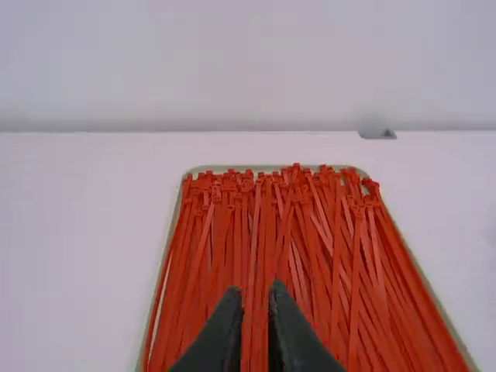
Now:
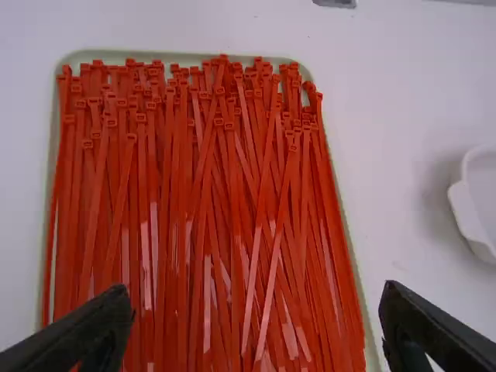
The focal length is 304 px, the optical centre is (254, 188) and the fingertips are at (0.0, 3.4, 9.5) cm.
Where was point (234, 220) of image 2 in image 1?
[313, 264]
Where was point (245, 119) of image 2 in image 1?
[316, 200]
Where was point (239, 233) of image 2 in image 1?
[319, 276]
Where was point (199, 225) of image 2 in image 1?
[282, 268]
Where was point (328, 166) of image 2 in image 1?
[393, 228]
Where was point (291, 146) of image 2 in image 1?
[357, 213]
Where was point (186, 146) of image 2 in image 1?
[270, 215]
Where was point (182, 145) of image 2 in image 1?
[267, 214]
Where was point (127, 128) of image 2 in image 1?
[228, 202]
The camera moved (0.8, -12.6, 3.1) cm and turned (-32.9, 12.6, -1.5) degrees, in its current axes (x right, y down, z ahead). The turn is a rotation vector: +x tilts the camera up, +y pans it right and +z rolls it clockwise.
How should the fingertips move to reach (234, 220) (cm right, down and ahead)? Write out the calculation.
Same point in image 1: (313, 264)
Lens distortion: small
Corrected for the turn = (313, 264) rotated by (32.9, -12.6, 1.5) degrees = (245, 84)
Parallax in y = 84 − 220 = -136 px
Pixels from centre = 84 − 188 = -104 px
Depth = (focal length × move down − pixels from centre × move ahead) / parallax = (304 × (-12.6) − (-104) × 3.1) / (-136) = (-3830.4 − (-322.4)) / (-136) = -3508 / (-136) = 25.8 cm
Right of the camera = (x − centre x) × depth / focal length = (234 − 254) × 25.8 / 304 = -1.7 cm
Down from the camera = (y − centre y) × depth / focal length = (220 − 188) × 25.8 / 304 = 2.7 cm
Offset = (right, down, depth) − fingertips = (-1.7, 2.7, 25.8) − (0.0, 3.4, 9.5) = (-1.7, -0.7, 16.3) cm
Would the fingertips close on that exact spot? no
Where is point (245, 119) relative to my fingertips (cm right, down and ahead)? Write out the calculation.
Same point in image 1: (316, 200)
Lens distortion: small
Corrected for the turn = (316, 200) rotated by (32.9, -12.6, 1.5) degrees = (253, 10)
Parallax in y = 10 − 119 = -109 px
Pixels from centre = 10 − 188 = -178 px
Depth = (focal length × move down − pixels from centre × move ahead) / parallax = (304 × (-12.6) − (-178) × 3.1) / (-109) = (-3830.4 − (-551.8)) / (-109) = -3278.6 / (-109) = 30.1 cm
Right of the camera = (x − centre x) × depth / focal length = (245 − 254) × 30.1 / 304 = -0.9 cm
Down from the camera = (y − centre y) × depth / focal length = (119 − 188) × 30.1 / 304 = -6.8 cm
Offset = (right, down, depth) − fingertips = (-0.9, -6.8, 30.1) − (0.0, 3.4, 9.5) = (-0.9, -10.2, 20.6) cm
Would the fingertips close on that exact spot? no
